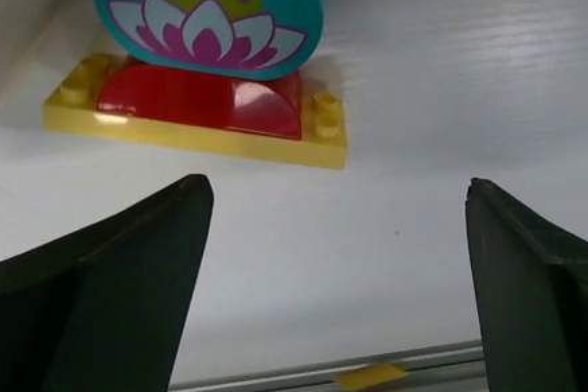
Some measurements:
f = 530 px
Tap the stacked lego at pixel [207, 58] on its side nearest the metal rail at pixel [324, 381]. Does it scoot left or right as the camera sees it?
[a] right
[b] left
[b]
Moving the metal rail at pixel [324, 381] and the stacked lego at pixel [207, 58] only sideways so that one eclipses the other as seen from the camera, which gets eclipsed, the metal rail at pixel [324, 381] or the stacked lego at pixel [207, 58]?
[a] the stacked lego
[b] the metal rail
[b]
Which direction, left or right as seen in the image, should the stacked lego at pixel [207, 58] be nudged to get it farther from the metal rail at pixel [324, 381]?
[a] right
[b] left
[b]
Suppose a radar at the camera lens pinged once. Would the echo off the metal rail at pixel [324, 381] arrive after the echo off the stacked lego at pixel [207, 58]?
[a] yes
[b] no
[a]
